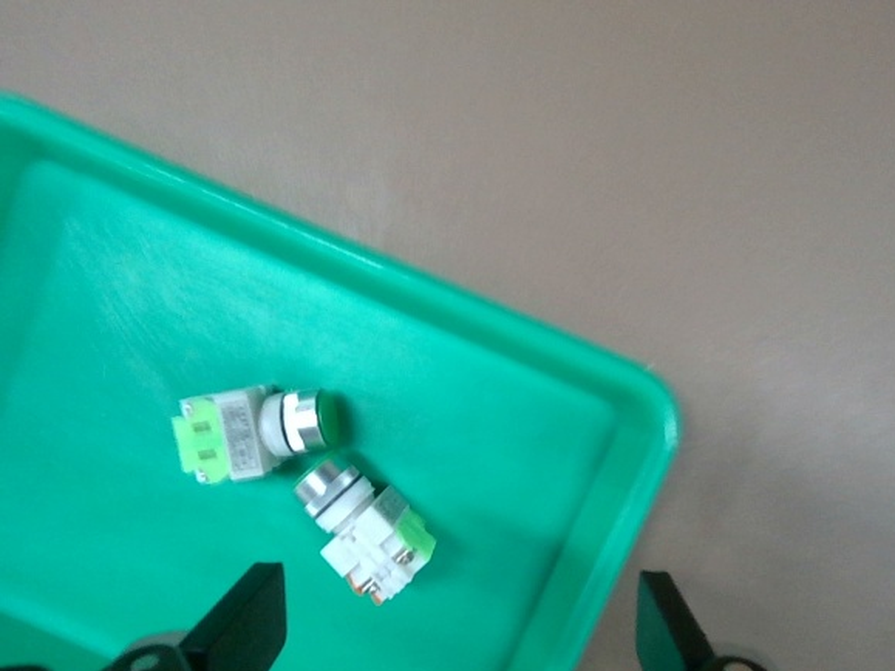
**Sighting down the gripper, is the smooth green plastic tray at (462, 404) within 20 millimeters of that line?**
No

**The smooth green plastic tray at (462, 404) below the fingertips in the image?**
No

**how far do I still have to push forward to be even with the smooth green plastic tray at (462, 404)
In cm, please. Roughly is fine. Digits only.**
12

